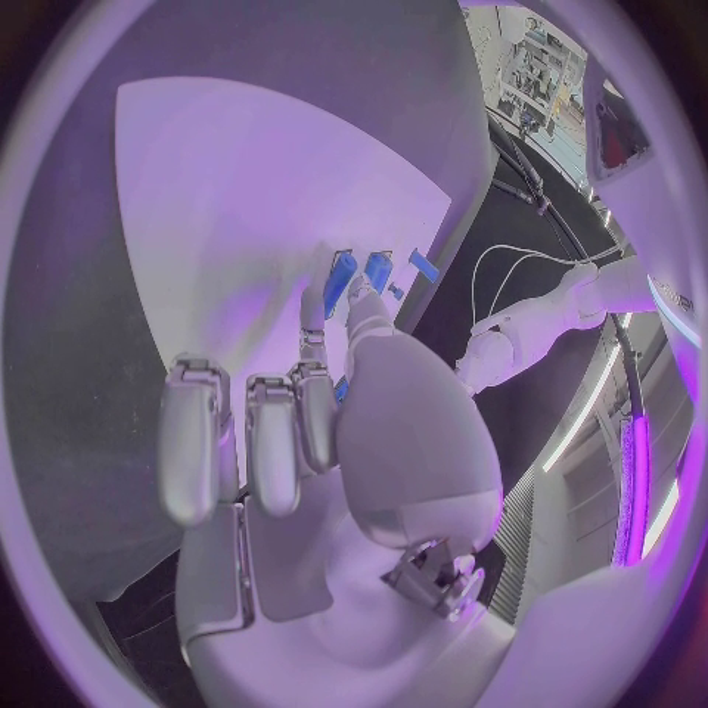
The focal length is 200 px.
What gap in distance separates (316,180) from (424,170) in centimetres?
14.3

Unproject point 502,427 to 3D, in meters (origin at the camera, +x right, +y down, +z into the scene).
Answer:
(0.775, 0.298, 0.792)

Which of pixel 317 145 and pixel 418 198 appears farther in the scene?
pixel 418 198

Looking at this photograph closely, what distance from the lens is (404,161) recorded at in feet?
0.454

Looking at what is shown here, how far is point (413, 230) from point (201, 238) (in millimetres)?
236

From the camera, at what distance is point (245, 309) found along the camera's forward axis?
11.2cm

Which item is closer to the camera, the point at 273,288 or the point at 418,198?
the point at 273,288

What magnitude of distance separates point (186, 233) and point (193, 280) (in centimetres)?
2.0

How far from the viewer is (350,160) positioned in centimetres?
10.3

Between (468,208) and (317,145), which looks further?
(468,208)

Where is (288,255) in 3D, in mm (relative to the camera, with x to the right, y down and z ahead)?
(-37, -49, 116)

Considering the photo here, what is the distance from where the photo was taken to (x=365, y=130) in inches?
3.74

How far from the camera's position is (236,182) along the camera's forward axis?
0.218 ft

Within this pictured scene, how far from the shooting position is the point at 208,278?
0.269ft

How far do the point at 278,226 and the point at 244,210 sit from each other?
2.3cm

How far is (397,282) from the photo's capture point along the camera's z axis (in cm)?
28.3

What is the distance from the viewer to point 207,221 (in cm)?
6.7

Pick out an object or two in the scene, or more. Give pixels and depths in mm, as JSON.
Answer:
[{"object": "bars", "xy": [379, 270], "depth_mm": 159}]
